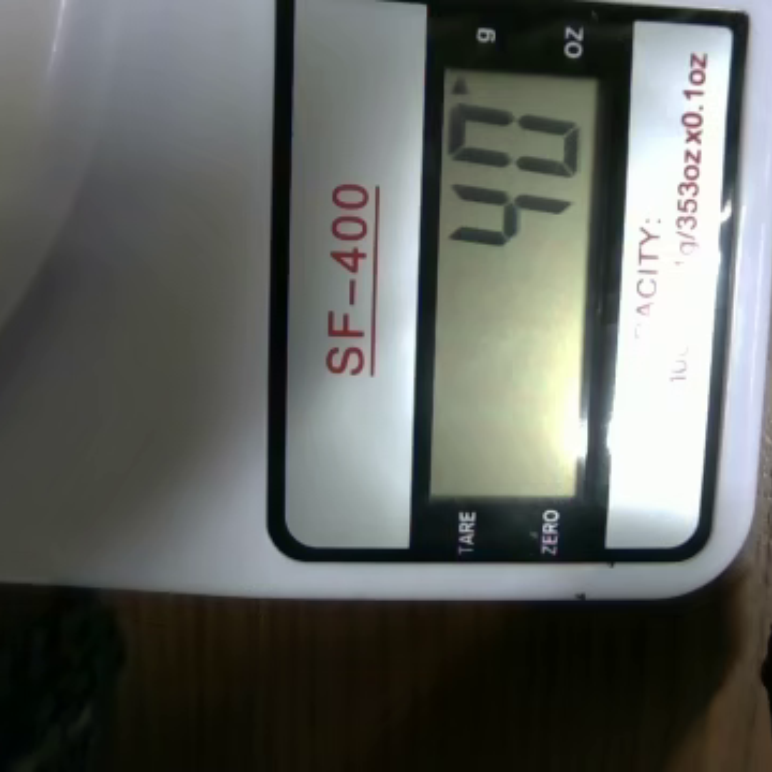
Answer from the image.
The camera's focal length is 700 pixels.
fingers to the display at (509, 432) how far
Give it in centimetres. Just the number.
3.0
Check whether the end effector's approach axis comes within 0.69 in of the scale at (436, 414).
Nope
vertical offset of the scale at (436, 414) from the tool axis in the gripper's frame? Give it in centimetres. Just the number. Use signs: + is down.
-3.0
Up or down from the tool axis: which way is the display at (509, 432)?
up
